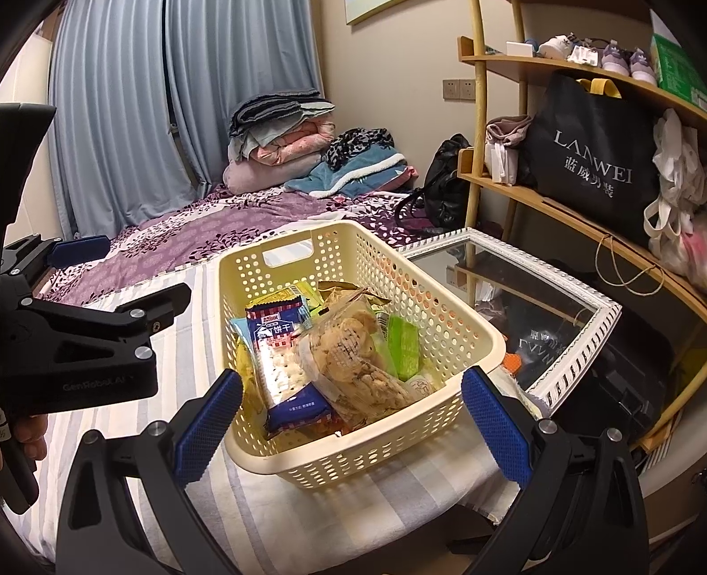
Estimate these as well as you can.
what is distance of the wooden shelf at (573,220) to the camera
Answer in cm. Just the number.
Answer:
38.6
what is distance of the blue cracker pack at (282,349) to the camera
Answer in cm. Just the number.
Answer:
21.2
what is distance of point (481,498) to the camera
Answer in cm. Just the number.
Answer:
16.8
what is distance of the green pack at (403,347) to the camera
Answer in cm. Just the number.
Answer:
24.3
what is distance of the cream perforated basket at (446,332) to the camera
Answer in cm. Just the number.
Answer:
22.9
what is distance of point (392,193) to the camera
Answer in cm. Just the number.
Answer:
111.3
